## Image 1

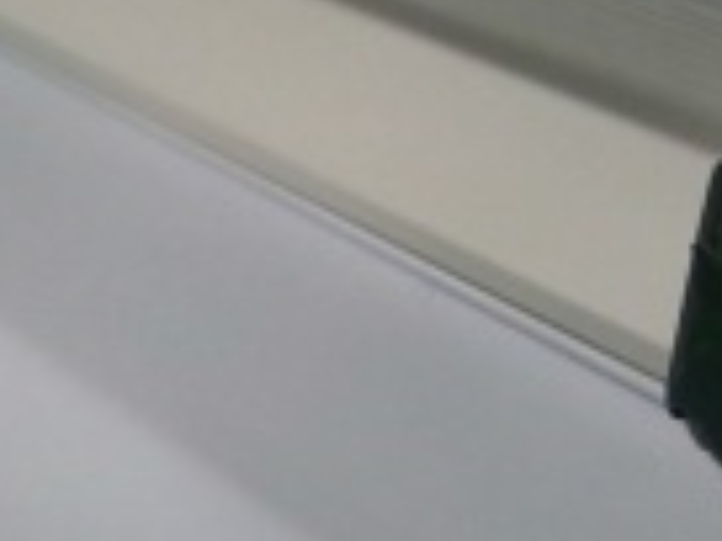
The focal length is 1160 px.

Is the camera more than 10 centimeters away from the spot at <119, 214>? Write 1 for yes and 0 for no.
1

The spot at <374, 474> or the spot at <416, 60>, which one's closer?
the spot at <374, 474>

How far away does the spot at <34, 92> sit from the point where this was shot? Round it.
34 centimeters

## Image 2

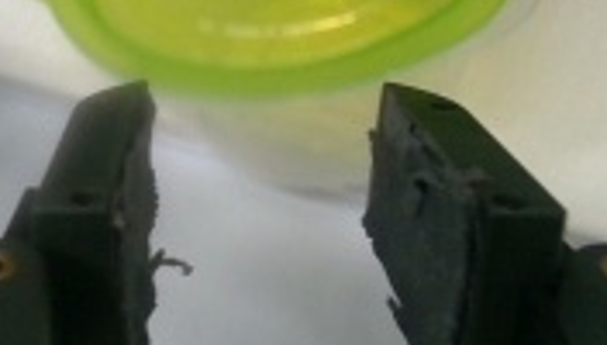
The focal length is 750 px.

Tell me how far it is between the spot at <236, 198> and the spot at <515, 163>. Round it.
13 centimeters

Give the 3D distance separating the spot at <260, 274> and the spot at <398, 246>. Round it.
10 centimeters

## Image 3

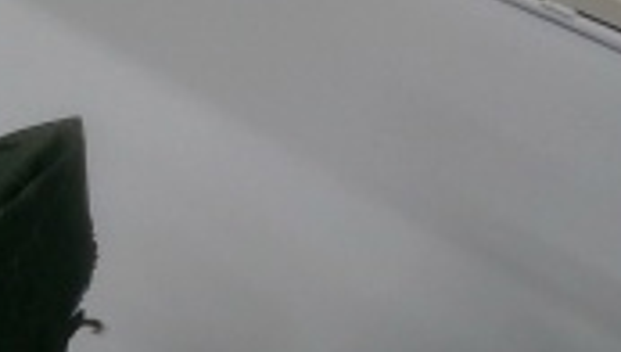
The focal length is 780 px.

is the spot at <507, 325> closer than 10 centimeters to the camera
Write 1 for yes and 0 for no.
0

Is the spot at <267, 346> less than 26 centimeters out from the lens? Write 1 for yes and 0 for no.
1

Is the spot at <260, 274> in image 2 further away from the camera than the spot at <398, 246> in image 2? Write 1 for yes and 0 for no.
1

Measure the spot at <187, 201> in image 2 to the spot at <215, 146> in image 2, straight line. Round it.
2 centimeters

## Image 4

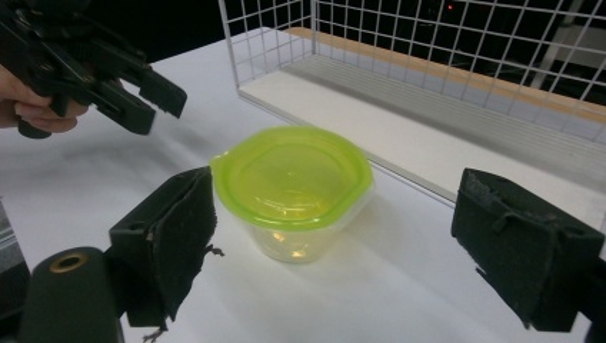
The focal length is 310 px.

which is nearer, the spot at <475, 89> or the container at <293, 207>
the container at <293, 207>

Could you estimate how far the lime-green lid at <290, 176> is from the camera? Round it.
22 centimeters

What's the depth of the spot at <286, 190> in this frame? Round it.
21 centimeters

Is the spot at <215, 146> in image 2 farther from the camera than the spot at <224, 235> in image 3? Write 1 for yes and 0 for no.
1

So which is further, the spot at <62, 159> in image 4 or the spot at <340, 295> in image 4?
the spot at <62, 159> in image 4

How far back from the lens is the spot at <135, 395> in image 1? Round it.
26 centimeters

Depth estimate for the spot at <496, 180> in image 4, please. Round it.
8 centimeters

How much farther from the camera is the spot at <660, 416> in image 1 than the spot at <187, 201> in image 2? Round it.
7 centimeters

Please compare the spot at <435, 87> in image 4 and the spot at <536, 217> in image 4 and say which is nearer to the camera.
the spot at <536, 217> in image 4

